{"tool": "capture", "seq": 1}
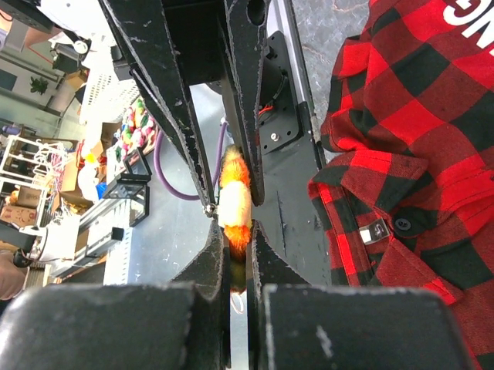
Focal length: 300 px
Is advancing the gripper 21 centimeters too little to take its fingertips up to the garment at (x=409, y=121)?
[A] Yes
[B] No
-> B
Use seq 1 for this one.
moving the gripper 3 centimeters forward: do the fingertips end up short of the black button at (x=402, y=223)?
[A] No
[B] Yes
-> B
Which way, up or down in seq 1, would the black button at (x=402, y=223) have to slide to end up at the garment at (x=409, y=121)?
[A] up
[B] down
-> A
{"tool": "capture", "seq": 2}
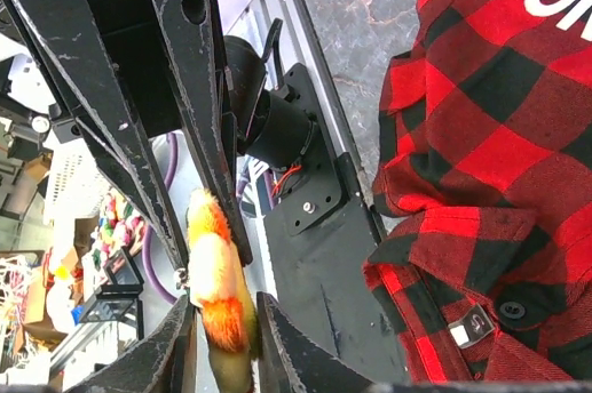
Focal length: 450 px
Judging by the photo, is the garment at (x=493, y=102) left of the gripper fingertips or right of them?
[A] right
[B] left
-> A
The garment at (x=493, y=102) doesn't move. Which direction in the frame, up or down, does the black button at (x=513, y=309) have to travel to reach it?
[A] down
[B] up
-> B
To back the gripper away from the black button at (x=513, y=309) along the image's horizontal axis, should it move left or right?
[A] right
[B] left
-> B
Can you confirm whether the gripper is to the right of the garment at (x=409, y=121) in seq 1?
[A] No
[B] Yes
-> A
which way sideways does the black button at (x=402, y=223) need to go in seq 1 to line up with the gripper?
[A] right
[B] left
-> B
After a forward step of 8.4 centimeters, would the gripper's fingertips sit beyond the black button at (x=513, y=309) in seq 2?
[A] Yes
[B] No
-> A
